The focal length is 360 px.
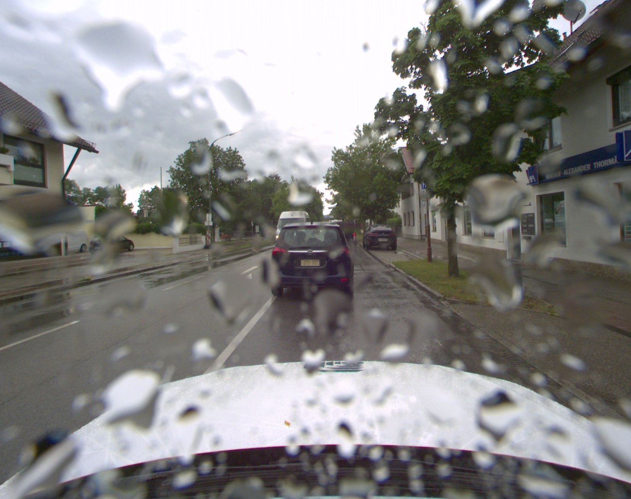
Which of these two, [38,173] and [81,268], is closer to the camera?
[81,268]

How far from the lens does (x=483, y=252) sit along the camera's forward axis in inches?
673

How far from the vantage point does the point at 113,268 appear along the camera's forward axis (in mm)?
16568

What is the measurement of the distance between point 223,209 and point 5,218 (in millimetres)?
19002

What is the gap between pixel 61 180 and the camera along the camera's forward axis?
19.3 metres

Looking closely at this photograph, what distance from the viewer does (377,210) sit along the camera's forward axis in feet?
112

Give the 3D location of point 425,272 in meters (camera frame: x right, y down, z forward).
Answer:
(3.26, 0.65, 10.74)

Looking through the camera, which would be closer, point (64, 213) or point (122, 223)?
point (64, 213)

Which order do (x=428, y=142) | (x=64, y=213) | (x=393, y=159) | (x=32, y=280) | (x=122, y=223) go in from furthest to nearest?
(x=393, y=159) > (x=122, y=223) > (x=64, y=213) > (x=32, y=280) > (x=428, y=142)

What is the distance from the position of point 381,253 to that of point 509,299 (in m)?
13.6

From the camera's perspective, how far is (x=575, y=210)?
9.93m

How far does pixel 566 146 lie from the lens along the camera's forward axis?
10.1 metres

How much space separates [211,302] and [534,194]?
1098 cm

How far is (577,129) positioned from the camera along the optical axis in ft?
31.3

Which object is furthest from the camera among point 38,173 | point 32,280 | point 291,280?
point 38,173

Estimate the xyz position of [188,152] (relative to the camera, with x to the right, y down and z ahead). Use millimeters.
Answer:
(-12665, -9665, 36522)

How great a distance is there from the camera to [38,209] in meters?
18.3

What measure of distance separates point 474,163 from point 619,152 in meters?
2.72

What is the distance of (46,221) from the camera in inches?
759

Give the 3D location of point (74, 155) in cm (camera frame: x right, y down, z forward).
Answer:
(-1253, -485, 1915)

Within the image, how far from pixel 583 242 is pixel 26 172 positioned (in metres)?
22.7

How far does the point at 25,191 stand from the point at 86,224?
16646 millimetres

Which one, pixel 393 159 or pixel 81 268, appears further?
pixel 393 159
